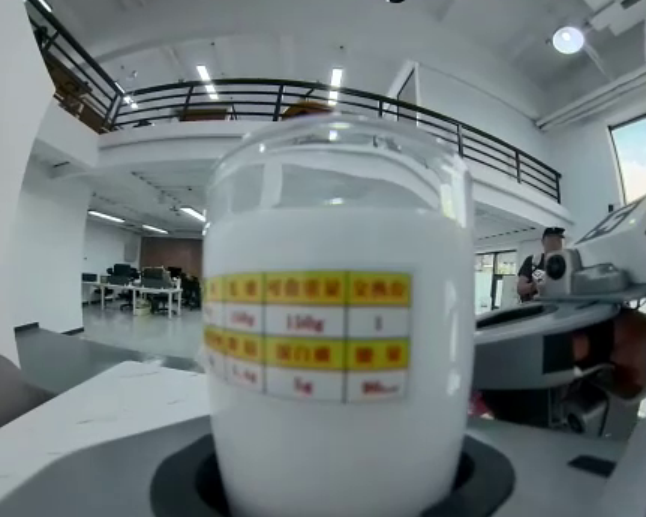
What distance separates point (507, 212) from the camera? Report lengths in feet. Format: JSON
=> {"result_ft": 9.2}
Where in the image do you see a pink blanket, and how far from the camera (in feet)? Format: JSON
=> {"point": null, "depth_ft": null}
